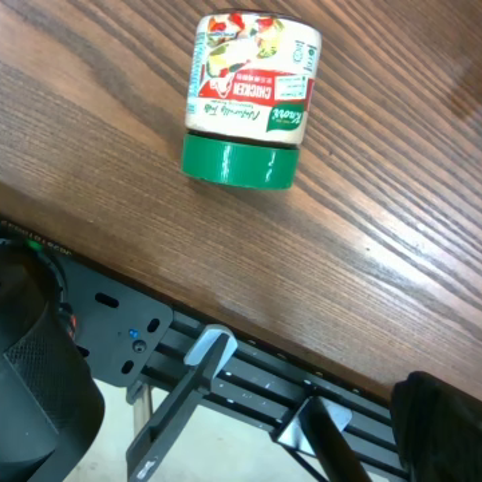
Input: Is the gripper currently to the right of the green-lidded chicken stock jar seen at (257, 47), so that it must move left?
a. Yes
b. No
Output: b.
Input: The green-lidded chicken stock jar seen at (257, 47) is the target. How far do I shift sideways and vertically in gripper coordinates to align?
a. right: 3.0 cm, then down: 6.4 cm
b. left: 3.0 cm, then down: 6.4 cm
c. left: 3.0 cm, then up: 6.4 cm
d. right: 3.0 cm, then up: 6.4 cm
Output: d.
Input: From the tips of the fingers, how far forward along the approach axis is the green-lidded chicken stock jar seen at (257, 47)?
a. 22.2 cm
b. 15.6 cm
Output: b.
